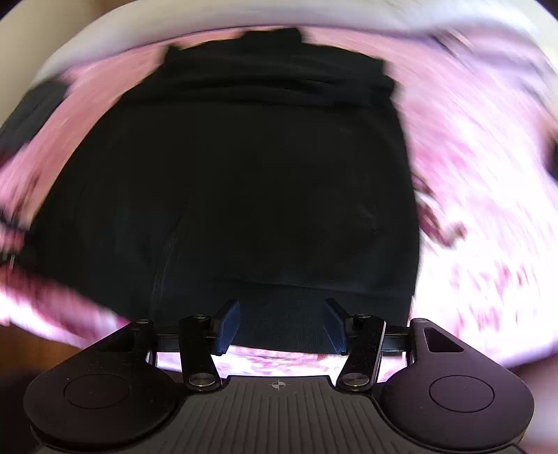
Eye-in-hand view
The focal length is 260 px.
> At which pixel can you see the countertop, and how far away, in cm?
not found
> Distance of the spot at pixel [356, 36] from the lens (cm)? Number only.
51.4
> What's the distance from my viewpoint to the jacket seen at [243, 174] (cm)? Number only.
25.7
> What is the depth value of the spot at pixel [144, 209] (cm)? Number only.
24.0
